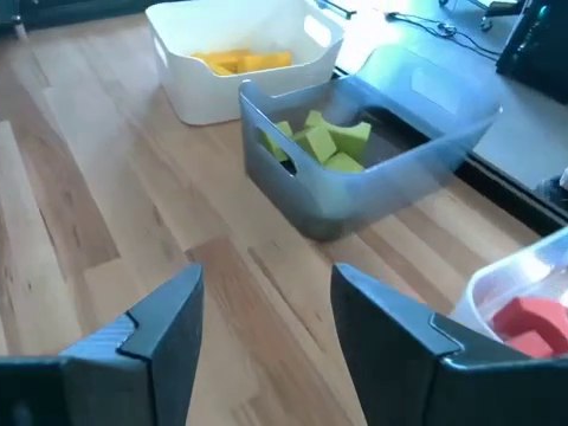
the long red block near (529, 343) lateral position vs fingertips	Right: 164mm
the white bin near (200, 25) distance from fingertips	437mm
the grey bin near (430, 111) horizontal offset from tool tip	Right: 181mm
the long red block near (529, 343) camera range	226mm
the grey bin near (430, 111) depth along approach from the gripper tips	296mm
Up/down (gripper camera) from the gripper's centerline to the grey bin near (430, 111)	Up
